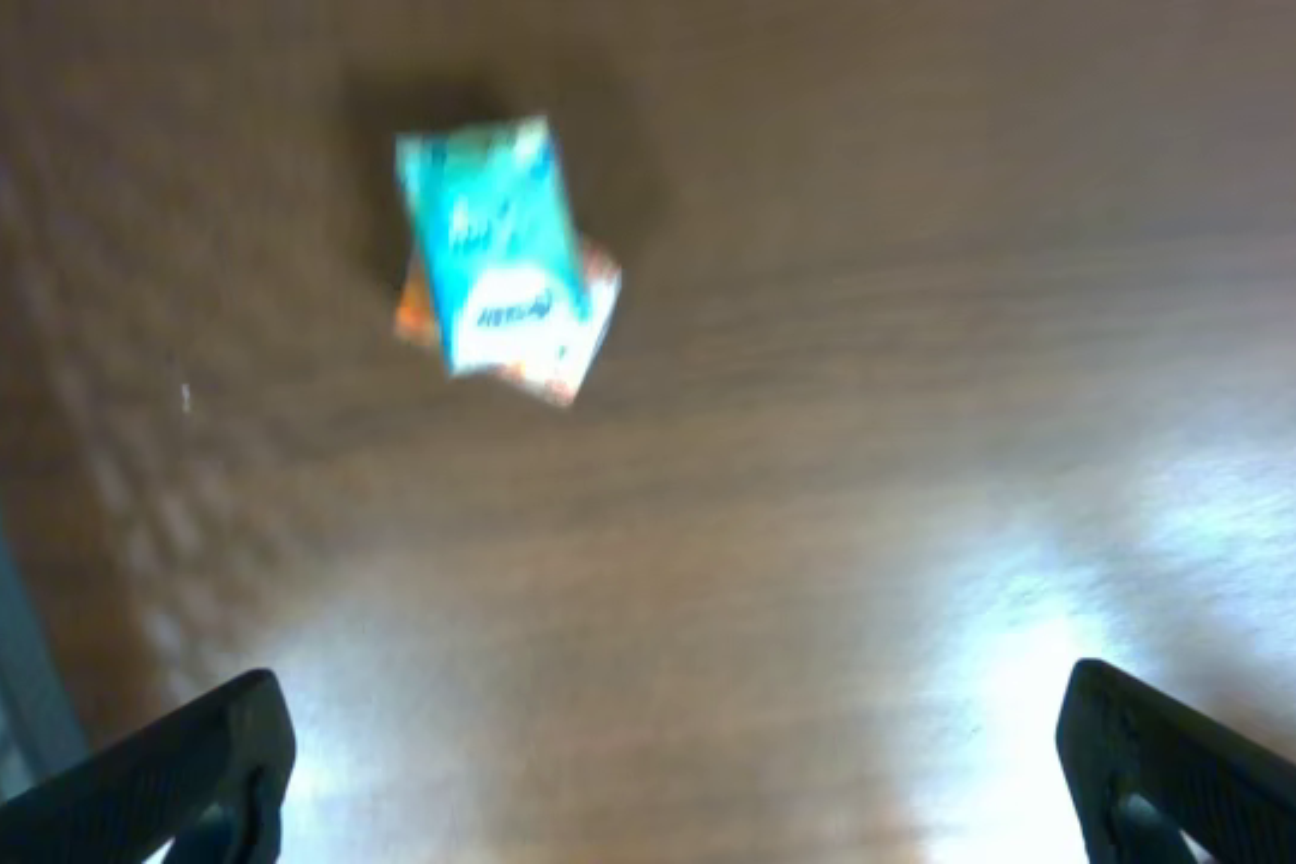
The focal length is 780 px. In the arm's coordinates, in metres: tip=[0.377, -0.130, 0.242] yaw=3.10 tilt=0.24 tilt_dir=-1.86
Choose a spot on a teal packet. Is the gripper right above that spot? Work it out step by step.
Teal packet: pixel (478, 176)
Going straight down, the gripper lands at: (645, 382)
Gap right in the image ≈ -0.057 m
Gap up in the image ≈ 0.079 m
Image right, in the arm's axes = (cos(yaw), sin(yaw)) = (cos(3.10), sin(3.10)) = (-0.999, 0.042)
Image up, in the arm's axes = (-sin(yaw), cos(yaw)) = (-0.042, -0.999)
Move = gap right * image right + gap up * image up = -0.057 * (-0.999, 0.042) + 0.079 * (-0.042, -0.999) = (0.054, -0.081) m
New position = tip + move = (0.377, -0.130) + (0.054, -0.081) = (0.431, -0.211) m
Distance to move = sqrt(0.054^2 + (-0.081)^2) = 0.097 m
Lined up (within 0.02 m)? 0.097 >= 0.02, so no
